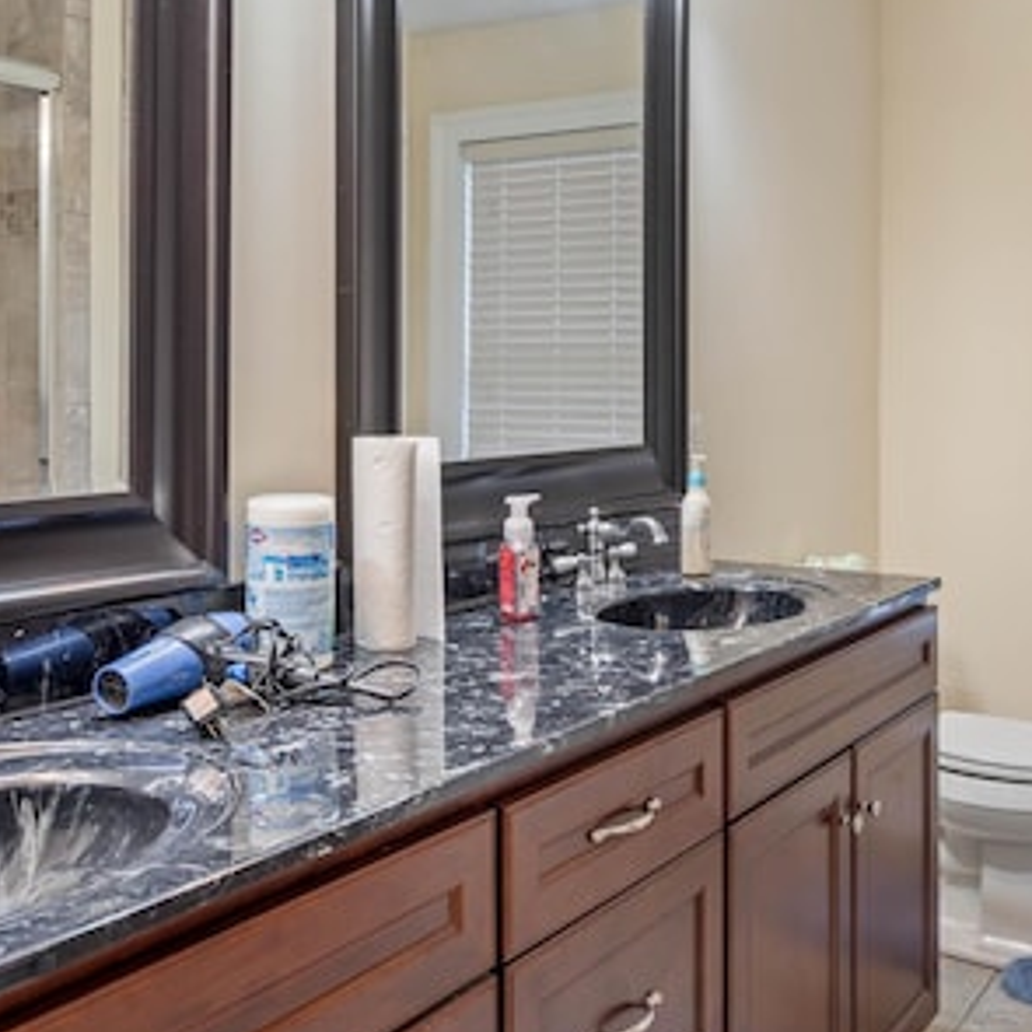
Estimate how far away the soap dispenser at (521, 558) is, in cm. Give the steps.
Endpoints: (516, 494), (519, 622)
True size ≈ 18.4 cm
Apparent size = √((519 − 516)² + (622 − 494)²) = 128 px
Focal length ≈ 1280 px
Distance from the camera = focal length × true size / apparent size = 1280 × 18.4 / 128 = 184.0 cm
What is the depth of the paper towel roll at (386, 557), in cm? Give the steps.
Endpoints: (382, 436), (382, 653)
True size ≈ 27.0 cm
Apparent size = 653 − 436 = 217 px
Distance from the camera = focal length × true size / apparent size = 1280 × 27.0 / 217 = 159.3 cm
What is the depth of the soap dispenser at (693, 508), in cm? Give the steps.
Endpoints: (695, 453), (695, 578)
True size ≈ 22.2 cm
Apparent size = 578 − 453 = 125 px
Distance from the camera = focal length × true size / apparent size = 1280 × 22.2 / 125 = 227.3 cm
